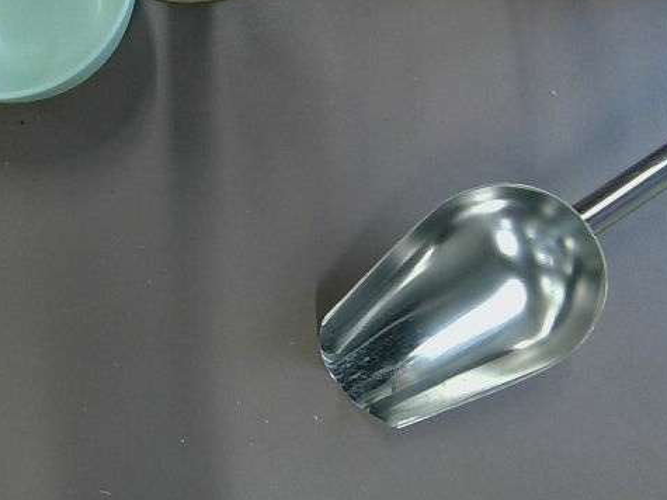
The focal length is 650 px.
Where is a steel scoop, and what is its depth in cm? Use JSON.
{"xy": [468, 305], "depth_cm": 34.1}
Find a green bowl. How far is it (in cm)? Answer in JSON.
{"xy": [0, 3], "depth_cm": 36.7}
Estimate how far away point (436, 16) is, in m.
0.369
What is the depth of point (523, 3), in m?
0.368
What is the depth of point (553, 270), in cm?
32.8
